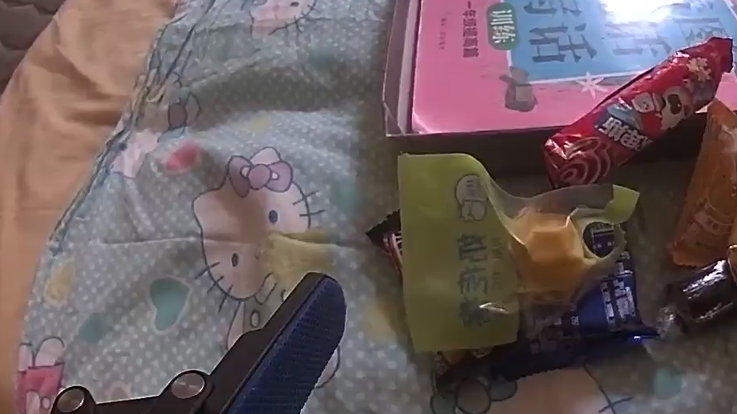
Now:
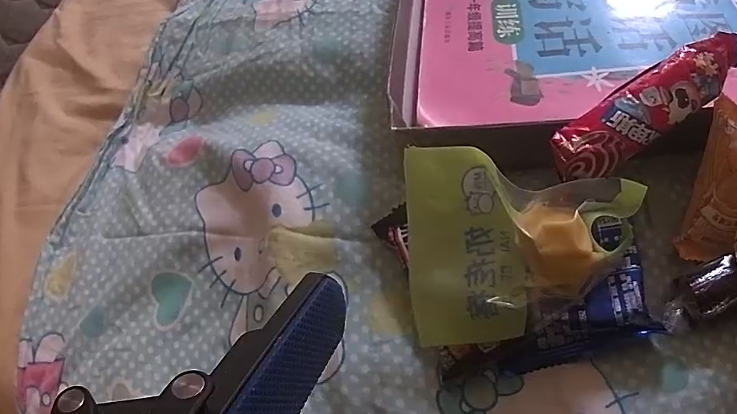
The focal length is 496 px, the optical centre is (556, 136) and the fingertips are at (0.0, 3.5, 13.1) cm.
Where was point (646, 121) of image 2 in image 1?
[638, 128]
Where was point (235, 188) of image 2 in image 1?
[232, 194]
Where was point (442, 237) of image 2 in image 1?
[435, 244]
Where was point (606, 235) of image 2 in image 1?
[599, 241]
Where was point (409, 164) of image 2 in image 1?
[403, 171]
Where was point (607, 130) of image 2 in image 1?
[599, 137]
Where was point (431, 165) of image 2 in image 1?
[424, 172]
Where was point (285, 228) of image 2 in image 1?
[281, 234]
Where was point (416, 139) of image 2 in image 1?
[410, 146]
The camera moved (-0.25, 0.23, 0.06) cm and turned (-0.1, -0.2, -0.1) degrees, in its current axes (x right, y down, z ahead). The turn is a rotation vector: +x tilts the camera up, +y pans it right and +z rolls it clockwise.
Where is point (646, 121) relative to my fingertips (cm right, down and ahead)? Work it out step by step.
In image 1: (638, 128)
Lens distortion: small
Corrected for the turn = (638, 128) rotated by (0.1, 0.2, 0.1) degrees = (640, 127)
Disparity in x = 640 - 646 = -6 px, too small to triangulate
Depth: about 20.5 cm
Right of the camera = (x - centre x) * depth / focal length = (646 - 556) * 20.5 / 496 = 3.7 cm
Down from the camera = (y - centre y) * depth / focal length = (121 - 136) * 20.5 / 496 = -0.6 cm
From the fingertips = (right, down, depth) - fingertips = (3.7, -0.6, 20.5) - (0.0, 3.5, 13.1) = (3.7, -4.1, 7.4) cm
Between the fingers? no
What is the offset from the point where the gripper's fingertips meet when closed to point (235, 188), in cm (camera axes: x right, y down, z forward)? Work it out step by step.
In image 1: (232, 194)
Lens distortion: too large to triangulate
Depth: about 21.7 cm
Right of the camera: about -16.6 cm
Down from the camera: about 2.7 cm
From the fingertips = (right, down, depth) - fingertips = (-16.6, 2.7, 21.7) - (0.0, 3.5, 13.1) = (-16.6, -0.8, 8.6) cm
Between the fingers? no
